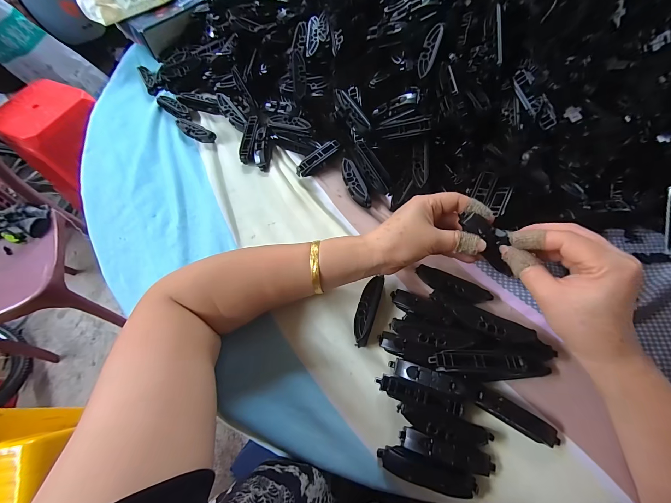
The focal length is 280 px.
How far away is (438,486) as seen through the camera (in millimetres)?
232

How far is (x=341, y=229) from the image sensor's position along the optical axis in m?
0.353

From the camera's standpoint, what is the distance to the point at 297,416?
0.276 metres

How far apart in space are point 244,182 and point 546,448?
442 mm

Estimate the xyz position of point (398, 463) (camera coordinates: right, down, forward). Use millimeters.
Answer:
(53, 180, 239)

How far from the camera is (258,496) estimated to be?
17.7cm

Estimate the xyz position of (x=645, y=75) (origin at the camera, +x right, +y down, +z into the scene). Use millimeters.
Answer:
(318, -181, 290)

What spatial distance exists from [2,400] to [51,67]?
5.477ft

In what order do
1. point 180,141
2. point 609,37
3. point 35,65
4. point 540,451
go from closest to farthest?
1. point 540,451
2. point 609,37
3. point 180,141
4. point 35,65

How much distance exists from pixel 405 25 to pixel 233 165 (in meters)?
0.293

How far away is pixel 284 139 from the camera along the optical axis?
0.405 metres

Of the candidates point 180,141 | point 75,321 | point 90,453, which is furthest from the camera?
point 75,321

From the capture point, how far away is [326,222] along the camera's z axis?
360mm

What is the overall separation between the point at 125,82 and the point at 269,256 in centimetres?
50.7

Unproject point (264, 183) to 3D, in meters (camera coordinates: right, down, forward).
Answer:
(-0.101, -0.096, 0.398)

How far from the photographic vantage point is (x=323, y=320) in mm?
307

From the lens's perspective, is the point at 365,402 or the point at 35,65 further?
the point at 35,65

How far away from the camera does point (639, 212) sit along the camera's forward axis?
12.85 inches

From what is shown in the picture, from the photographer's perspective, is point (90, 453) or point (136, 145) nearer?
point (90, 453)

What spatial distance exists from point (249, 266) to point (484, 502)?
0.292 metres

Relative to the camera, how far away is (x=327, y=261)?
266 millimetres

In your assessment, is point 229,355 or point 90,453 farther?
point 229,355

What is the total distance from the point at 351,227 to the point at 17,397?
1.619 m
